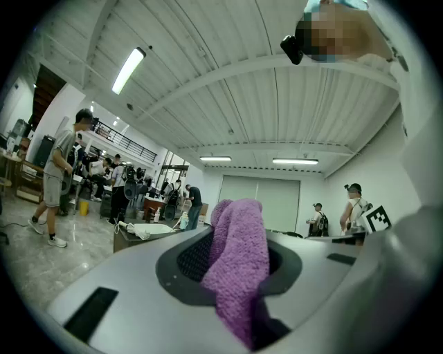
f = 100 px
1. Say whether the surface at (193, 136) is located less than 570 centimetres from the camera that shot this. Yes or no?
Yes.
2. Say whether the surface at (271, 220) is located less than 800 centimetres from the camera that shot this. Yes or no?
Yes.
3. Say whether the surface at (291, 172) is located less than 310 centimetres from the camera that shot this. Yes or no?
No.
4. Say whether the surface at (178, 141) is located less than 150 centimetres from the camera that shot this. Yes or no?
No.
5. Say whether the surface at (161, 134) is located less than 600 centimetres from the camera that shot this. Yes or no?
Yes.
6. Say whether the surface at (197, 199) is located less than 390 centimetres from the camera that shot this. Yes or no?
Yes.
